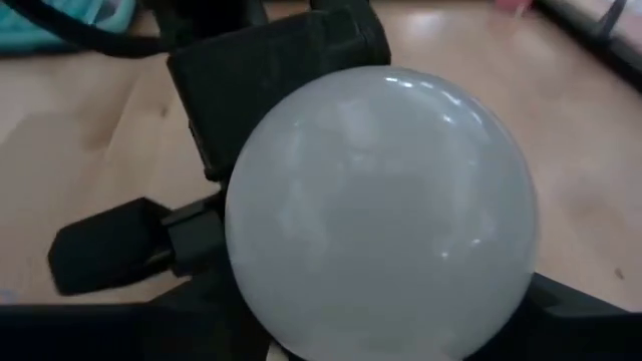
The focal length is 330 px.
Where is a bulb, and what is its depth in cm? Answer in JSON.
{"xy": [382, 211], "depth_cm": 5.8}
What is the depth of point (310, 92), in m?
0.069
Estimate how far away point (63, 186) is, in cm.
24.2
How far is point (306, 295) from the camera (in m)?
0.061
